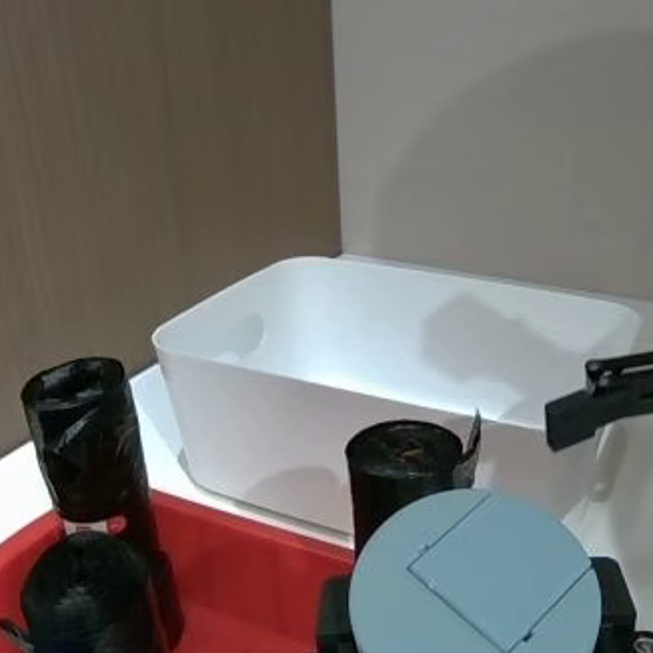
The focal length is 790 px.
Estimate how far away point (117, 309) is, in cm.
68.2
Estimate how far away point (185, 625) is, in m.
0.43
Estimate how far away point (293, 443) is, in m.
0.49
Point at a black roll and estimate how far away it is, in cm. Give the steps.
Position in the image: (83, 419)
Edges: (62, 518), (149, 496)
Span in pixels = sqrt((149 - 62)**2 + (518 - 496)**2) = 90 px
Real span ~ 4.2 cm
Distance from the camera = focal length * real span / span in pixels = 790 * 4.2 / 90 = 36.9 cm
